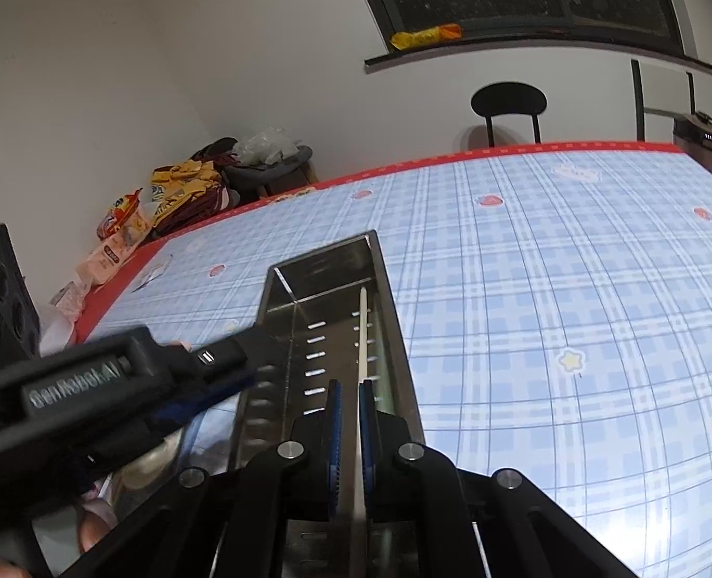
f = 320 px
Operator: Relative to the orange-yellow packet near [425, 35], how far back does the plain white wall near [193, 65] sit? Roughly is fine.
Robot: Approximately 19 centimetres.
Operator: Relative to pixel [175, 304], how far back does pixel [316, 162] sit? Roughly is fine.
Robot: Approximately 86 centimetres.
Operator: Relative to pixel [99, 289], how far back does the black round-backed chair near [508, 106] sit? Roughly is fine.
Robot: Approximately 13 centimetres.
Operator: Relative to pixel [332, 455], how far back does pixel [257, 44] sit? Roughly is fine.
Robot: Approximately 87 centimetres.
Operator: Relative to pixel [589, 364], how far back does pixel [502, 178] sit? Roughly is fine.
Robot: Approximately 20 centimetres.
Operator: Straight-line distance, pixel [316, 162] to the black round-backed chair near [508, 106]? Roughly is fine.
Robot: Approximately 78 centimetres.
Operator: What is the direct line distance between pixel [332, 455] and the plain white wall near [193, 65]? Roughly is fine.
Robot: Approximately 156 centimetres.
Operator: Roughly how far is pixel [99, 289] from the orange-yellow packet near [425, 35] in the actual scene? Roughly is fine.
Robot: Approximately 128 centimetres.
